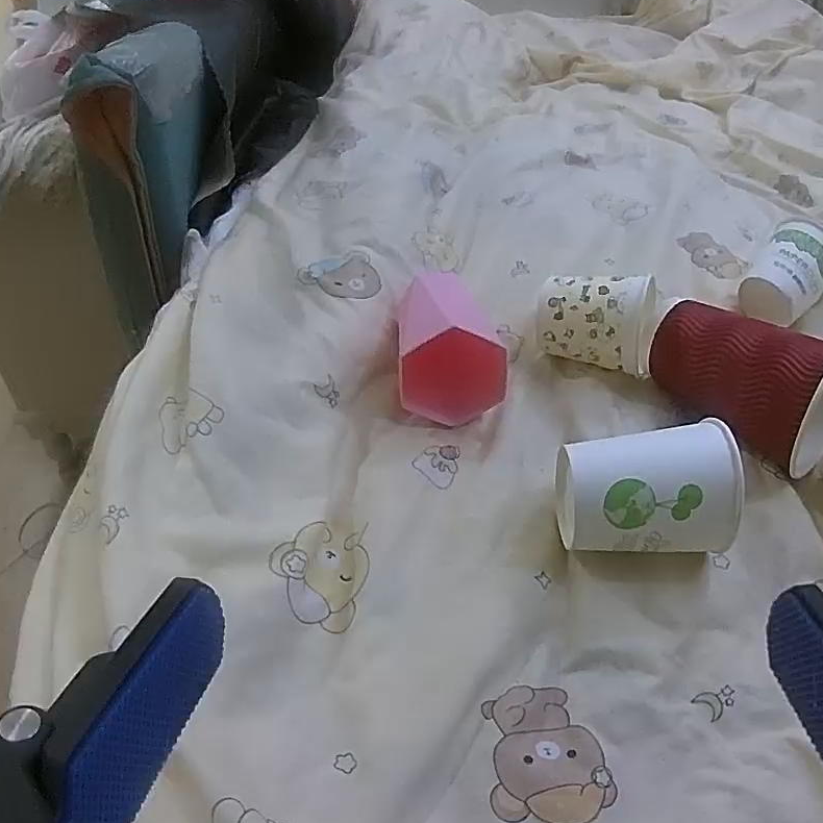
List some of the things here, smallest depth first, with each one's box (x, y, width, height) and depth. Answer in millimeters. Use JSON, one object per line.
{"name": "white paper cup", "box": [555, 419, 190, 133], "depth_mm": 285}
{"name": "white paper cup", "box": [538, 275, 120, 103], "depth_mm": 394}

